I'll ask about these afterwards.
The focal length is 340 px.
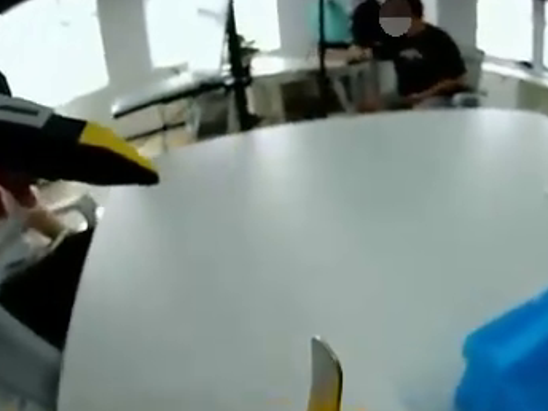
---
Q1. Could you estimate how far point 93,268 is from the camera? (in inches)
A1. 12.7 inches

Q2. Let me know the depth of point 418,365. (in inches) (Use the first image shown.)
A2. 6.9 inches

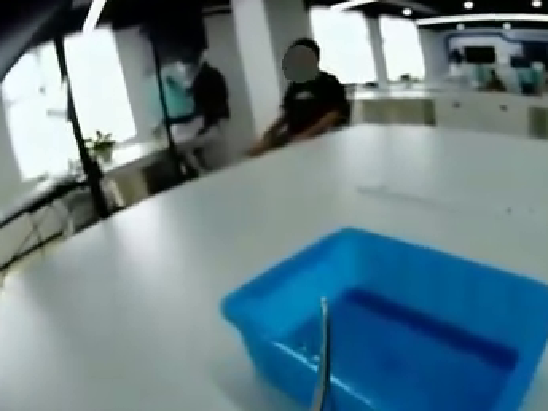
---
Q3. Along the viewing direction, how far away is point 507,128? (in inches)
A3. 78.4 inches

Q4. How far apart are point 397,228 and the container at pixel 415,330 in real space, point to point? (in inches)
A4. 6.8 inches

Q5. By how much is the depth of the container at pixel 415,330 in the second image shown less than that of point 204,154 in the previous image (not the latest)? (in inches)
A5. 15.2 inches

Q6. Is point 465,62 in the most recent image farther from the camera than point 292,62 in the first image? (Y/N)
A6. Y

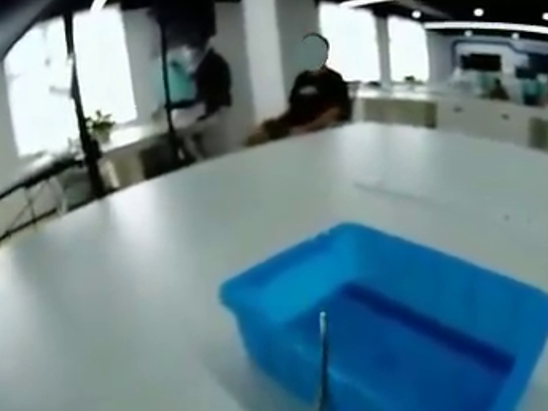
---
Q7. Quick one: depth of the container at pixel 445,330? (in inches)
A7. 7.6 inches

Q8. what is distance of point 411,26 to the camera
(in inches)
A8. 198.8 inches

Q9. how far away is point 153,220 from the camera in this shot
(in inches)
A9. 19.5 inches

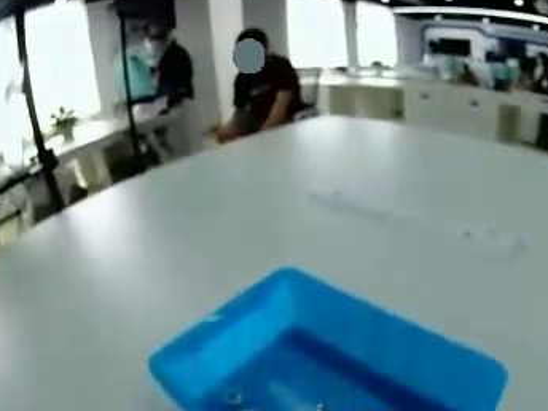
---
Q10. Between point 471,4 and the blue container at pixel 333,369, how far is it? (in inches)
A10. 244.7 inches

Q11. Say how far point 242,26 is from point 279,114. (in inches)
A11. 81.3 inches

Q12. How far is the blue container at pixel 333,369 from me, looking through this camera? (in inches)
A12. 8.2 inches

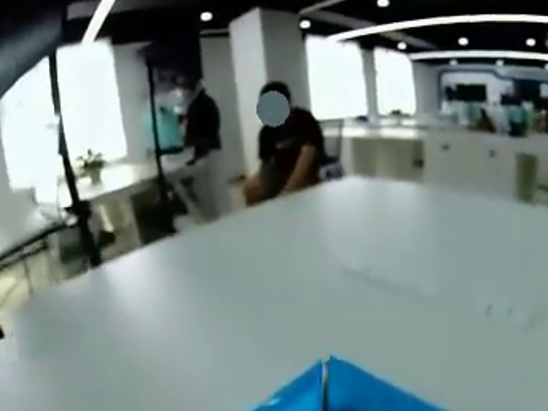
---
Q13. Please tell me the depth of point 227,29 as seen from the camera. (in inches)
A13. 168.4 inches

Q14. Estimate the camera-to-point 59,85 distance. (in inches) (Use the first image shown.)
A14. 132.4 inches

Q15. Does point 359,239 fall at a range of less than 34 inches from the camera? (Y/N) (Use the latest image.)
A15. Y

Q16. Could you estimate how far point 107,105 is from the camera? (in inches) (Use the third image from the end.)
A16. 145.7 inches

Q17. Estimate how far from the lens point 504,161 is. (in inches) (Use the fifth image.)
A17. 79.6 inches

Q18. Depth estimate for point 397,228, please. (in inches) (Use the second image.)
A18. 14.1 inches

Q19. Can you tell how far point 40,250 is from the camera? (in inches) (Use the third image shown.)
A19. 18.7 inches

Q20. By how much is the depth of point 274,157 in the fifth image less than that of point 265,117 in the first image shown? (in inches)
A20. 21.0 inches

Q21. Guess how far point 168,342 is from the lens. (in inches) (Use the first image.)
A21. 8.7 inches

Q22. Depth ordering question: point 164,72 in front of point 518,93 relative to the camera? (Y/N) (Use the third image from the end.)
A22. Y

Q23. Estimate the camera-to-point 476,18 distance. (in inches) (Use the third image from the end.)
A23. 173.4 inches

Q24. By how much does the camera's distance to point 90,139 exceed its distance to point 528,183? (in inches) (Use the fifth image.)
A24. 54.2 inches

